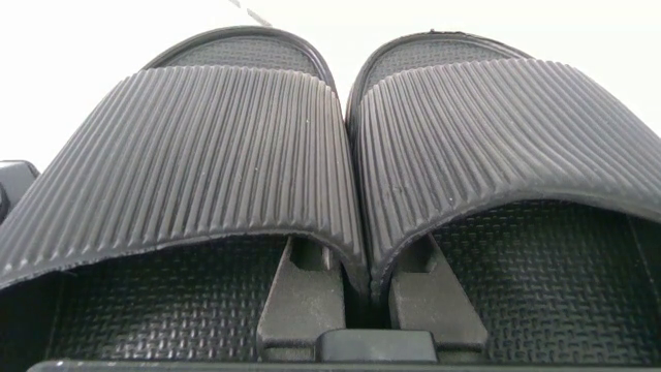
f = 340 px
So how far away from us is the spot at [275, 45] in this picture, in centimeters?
Roughly 16.7 cm.
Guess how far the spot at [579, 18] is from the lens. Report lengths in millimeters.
Approximately 310 mm.
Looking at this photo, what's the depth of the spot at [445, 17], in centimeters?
Close to 32.6 cm.
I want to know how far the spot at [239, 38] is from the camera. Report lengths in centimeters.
17.4 cm or so.
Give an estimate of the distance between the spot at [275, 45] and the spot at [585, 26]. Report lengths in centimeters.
Roughly 30.5 cm.
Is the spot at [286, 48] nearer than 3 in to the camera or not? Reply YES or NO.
NO
